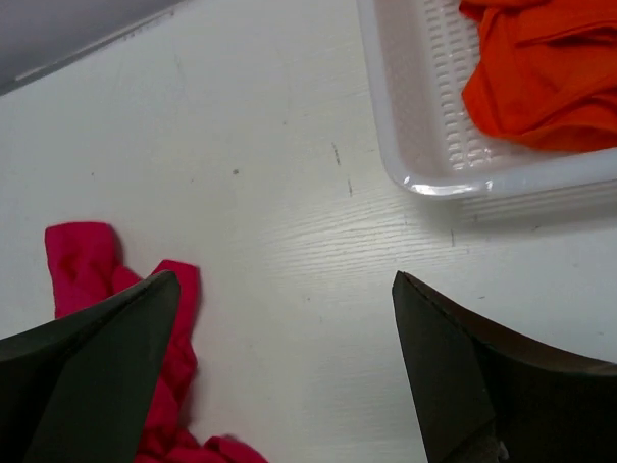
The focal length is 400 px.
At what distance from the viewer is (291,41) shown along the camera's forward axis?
16.88 inches

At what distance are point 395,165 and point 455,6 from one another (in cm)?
20.9

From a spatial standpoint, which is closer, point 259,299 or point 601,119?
point 601,119

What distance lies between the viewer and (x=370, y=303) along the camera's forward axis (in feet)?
1.189

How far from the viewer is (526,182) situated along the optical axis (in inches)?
9.41

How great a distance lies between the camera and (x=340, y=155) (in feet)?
1.287

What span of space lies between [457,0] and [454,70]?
0.068m

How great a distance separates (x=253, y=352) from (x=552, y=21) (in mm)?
381

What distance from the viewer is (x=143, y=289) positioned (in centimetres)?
12.0

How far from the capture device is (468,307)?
0.335m

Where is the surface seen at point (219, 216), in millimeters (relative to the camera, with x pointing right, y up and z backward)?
(-95, 16, -429)

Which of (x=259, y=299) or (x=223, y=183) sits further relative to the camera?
(x=223, y=183)

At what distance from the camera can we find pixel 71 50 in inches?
21.90

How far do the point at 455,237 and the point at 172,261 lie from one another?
288 mm

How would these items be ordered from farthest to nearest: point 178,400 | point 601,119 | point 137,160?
point 137,160, point 178,400, point 601,119

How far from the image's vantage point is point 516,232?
331mm

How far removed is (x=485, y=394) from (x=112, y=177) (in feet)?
1.661

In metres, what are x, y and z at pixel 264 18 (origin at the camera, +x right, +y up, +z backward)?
(-0.049, 0.237, -0.445)

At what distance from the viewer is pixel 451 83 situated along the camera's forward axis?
361 mm

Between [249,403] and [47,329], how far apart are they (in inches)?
13.16

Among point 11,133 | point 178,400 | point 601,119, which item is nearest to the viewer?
point 601,119

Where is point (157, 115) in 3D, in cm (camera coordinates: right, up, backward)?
(-18.2, 14.0, -47.8)

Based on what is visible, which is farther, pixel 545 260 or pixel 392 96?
pixel 545 260
